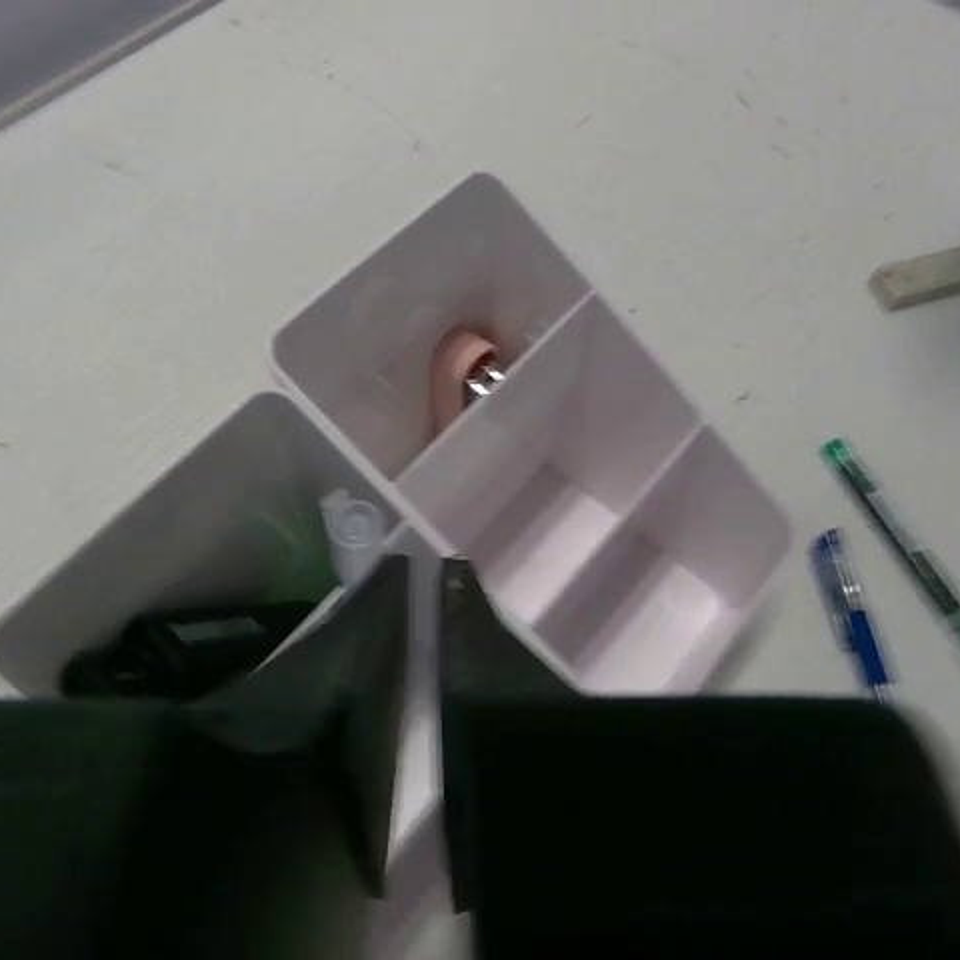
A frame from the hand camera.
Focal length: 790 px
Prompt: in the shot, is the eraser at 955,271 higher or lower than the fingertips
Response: In the shot, the eraser at 955,271 appears higher than the fingertips.

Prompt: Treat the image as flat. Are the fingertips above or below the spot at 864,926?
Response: The fingertips appear above the spot at 864,926 in the image.

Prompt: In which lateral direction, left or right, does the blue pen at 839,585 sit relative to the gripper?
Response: Going by the photo, right.

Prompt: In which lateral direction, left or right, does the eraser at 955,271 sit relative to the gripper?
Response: Going by the photo, right.

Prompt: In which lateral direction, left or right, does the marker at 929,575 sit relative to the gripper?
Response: Going by the photo, right.

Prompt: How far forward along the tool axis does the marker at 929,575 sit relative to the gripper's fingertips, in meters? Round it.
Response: Something like 0.10 m.

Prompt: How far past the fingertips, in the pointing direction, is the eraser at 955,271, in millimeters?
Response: 247 mm forward.

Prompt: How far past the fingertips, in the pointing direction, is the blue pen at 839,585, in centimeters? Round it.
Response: 9 cm ahead.

